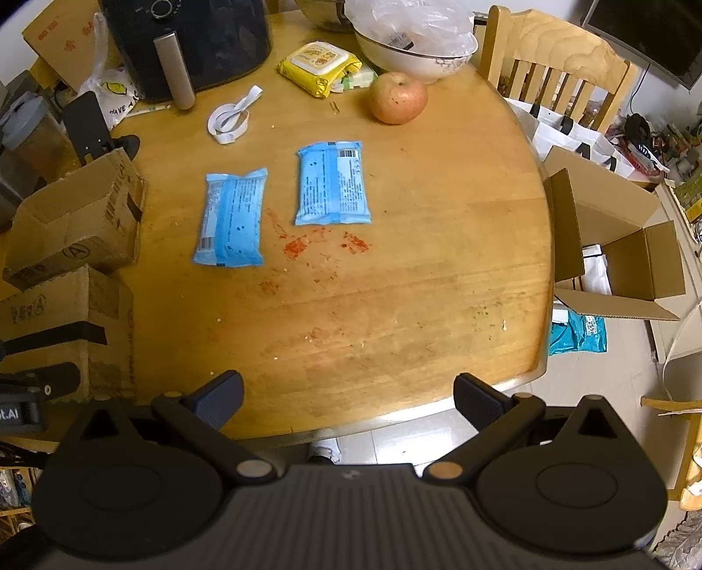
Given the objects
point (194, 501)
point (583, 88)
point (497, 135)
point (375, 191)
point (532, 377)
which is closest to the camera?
point (194, 501)

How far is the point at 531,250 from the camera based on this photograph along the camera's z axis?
352 millimetres

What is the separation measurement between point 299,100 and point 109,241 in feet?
1.092

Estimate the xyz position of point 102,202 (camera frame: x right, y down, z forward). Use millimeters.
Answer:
(-363, -138, 364)

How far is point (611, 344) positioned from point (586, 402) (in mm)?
1502

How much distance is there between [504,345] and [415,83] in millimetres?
337

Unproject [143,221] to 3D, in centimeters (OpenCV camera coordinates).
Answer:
(-27.1, -9.9, 35.9)

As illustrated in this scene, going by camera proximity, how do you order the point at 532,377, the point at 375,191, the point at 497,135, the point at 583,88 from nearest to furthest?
the point at 532,377
the point at 375,191
the point at 497,135
the point at 583,88

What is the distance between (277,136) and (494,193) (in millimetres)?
299

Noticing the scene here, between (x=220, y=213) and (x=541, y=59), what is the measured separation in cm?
65.6

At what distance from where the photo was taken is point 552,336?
63.5 centimetres

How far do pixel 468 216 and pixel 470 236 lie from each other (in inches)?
1.06

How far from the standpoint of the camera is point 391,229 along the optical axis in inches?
14.01

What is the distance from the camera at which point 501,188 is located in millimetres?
378

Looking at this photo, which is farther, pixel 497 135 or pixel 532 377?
pixel 497 135

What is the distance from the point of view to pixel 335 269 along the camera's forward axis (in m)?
0.340

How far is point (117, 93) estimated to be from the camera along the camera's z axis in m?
0.382

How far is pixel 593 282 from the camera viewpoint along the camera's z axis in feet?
2.012

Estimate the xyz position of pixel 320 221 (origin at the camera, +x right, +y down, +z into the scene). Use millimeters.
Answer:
(-32, -81, 344)

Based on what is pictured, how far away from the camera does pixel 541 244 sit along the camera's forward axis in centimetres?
35.6

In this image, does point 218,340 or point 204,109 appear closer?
point 218,340

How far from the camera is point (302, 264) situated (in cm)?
34.2

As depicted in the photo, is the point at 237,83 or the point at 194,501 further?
the point at 237,83
